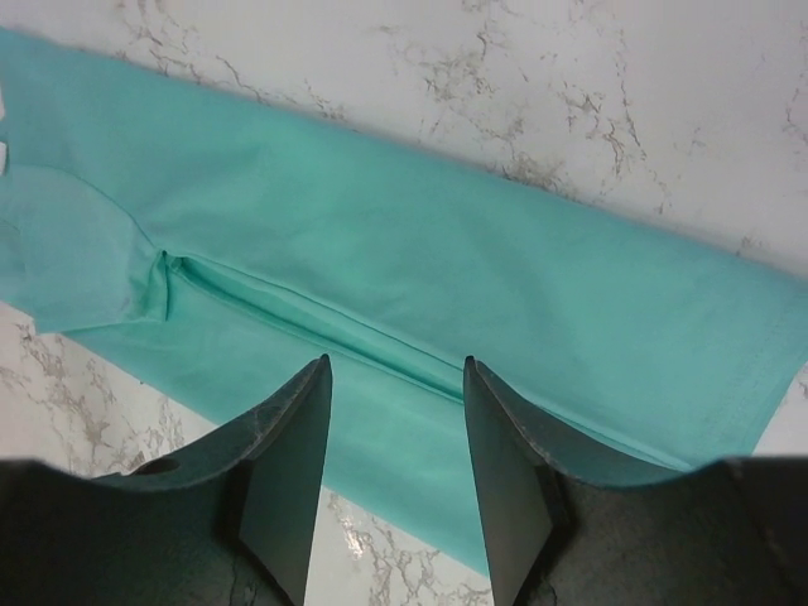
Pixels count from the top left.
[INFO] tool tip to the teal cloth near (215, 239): 248mm
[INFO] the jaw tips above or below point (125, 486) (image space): above
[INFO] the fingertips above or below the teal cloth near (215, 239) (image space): below
